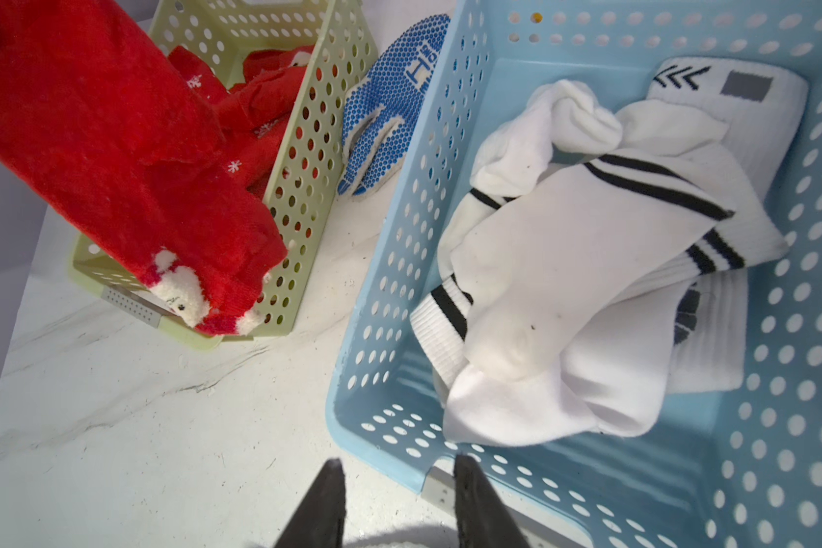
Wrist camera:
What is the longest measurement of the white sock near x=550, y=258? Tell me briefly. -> Somewhere around 15.9cm.
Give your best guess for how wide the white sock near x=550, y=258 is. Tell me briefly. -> Close to 7.0cm.
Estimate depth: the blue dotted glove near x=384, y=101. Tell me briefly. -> About 29.6cm.
